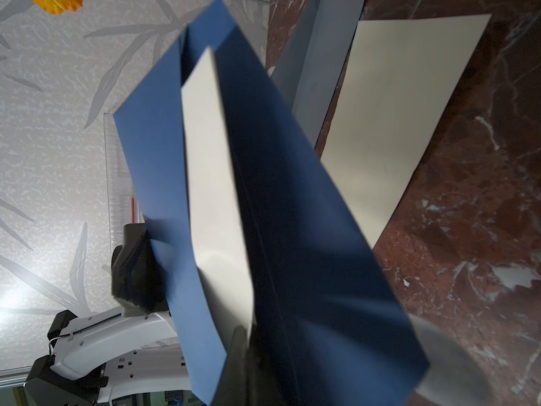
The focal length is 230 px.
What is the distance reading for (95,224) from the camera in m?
0.59

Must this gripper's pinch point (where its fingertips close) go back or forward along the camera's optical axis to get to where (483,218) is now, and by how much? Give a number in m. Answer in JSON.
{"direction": "forward", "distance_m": 0.087}

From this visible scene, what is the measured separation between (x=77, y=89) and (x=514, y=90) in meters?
0.73

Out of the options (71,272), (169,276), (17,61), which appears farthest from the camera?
(71,272)

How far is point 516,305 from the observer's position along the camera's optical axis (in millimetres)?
165

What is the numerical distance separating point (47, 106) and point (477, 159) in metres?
0.77

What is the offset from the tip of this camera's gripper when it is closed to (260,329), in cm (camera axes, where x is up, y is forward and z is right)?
(0.9, -1.3, 0.6)

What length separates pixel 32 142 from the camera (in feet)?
1.62

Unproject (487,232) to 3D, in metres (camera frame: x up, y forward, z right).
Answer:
(-0.019, 0.178, 0.150)

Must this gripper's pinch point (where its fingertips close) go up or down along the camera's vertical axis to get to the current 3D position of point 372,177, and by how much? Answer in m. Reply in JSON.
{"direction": "up", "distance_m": 0.077}

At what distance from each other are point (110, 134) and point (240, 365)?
2.162 ft

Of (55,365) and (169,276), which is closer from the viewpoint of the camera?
(169,276)

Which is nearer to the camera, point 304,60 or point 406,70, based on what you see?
point 406,70

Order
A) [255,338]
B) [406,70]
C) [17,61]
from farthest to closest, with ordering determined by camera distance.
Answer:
1. [17,61]
2. [406,70]
3. [255,338]

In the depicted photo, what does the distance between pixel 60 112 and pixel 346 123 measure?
0.64 metres

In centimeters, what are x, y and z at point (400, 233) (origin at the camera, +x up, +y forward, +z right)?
(-2.8, 24.0, 12.6)

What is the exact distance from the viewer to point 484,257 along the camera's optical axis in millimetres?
180

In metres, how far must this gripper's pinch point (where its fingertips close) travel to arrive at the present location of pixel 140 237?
0.10

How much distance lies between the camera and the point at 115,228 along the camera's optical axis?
60.8 centimetres

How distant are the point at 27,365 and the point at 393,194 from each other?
1.07 m

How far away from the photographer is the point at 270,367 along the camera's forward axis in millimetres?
72

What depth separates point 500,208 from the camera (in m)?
0.17

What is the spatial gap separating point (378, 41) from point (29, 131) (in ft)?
2.39

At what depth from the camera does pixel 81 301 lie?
63.1 centimetres

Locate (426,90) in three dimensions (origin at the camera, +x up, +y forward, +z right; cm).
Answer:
(9.0, 21.3, 13.2)

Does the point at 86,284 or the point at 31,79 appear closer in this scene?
the point at 31,79

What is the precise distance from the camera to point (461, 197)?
19.3cm
